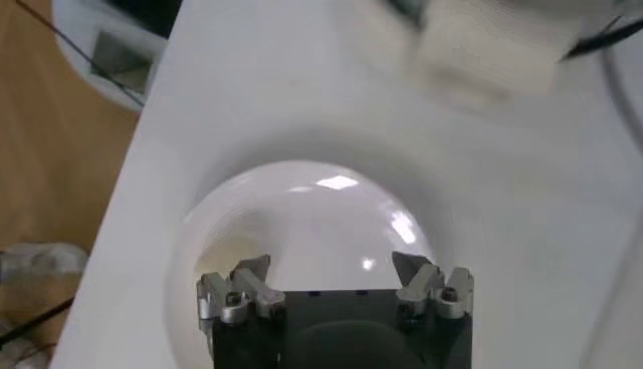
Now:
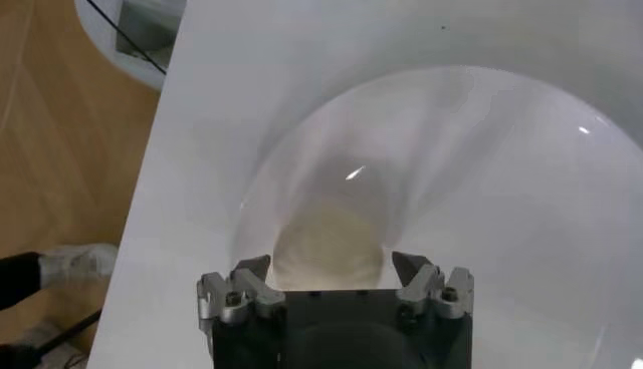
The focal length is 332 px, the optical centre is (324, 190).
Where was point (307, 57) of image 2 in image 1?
[224, 141]
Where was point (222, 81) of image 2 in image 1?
[167, 152]
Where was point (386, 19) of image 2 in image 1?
[276, 121]
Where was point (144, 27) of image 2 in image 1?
[115, 52]
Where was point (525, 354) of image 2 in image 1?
hidden
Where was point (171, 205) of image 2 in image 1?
[127, 232]
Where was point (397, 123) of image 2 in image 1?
[275, 191]
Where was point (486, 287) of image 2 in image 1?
hidden
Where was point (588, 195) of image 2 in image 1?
[389, 240]
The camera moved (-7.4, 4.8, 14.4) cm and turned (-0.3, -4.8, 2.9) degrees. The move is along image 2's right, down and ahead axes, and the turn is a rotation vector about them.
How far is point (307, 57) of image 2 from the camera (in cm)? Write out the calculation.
In image 1: (224, 141)
Lens distortion: small
Without the rotation = (224, 141) rotated by (0.3, 4.8, -2.9) degrees = (251, 145)
Parallax in y = 145 - 57 = 88 px
Pixels from centre = 145 - 190 = -45 px
Depth = (focal length · move down - pixels from centre · move ahead) / parallax = (332 · 4.8 - (-45) · 14.4) / 88 = (1593.6 - (-648)) / 88 = 2241.6 / 88 = 25.5 cm
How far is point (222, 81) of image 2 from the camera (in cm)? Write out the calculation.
In image 1: (167, 152)
Lens distortion: small
Without the rotation = (167, 152) rotated by (0.3, 4.8, -2.9) degrees = (198, 159)
Parallax in y = 159 - 81 = 78 px
Pixels from centre = 159 - 190 = -31 px
Depth = (focal length · move down - pixels from centre · move ahead) / parallax = (332 · 4.8 - (-31) · 14.4) / 78 = (1593.6 - (-446.4)) / 78 = 2040 / 78 = 26.2 cm
